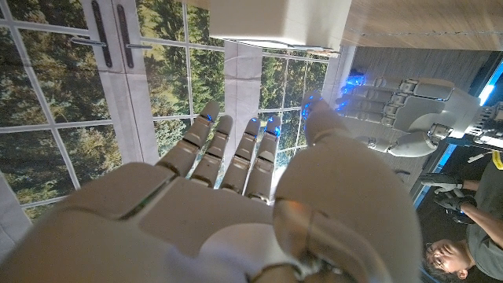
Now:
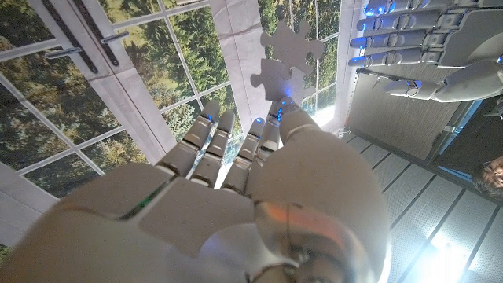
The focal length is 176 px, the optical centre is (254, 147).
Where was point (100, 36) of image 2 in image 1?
[127, 41]
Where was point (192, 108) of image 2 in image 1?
[184, 125]
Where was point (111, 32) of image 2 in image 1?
[138, 42]
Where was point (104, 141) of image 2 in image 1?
[87, 129]
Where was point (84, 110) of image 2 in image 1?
[82, 94]
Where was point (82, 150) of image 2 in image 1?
[59, 130]
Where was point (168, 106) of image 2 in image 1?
[162, 116]
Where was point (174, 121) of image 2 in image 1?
[162, 131]
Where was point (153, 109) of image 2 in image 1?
[147, 115]
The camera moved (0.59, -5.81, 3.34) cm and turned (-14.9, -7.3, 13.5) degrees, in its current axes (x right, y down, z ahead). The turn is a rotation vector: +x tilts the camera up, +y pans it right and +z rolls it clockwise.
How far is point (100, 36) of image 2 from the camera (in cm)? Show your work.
In image 1: (127, 41)
Lens distortion: small, but non-square pixels can throw off triangulation
Depth by eye ≈ 37.5 cm
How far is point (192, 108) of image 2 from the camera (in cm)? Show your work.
In image 1: (184, 125)
Lens distortion: small
With the camera's turn undone = (184, 125) rotated by (14.9, 7.3, -13.5) degrees = (197, 93)
Shift in y = 93 - 108 = -15 px
Pixels from centre = 93 - 147 = -54 px
Depth = (focal length * move down - pixels from centre * move ahead) / shift = (176 * (-5.81) - (-54) * 3.34) / (-15) = (-1022.56 - (-180.36)) / (-15) = -842.2 / (-15) = 56.1 cm
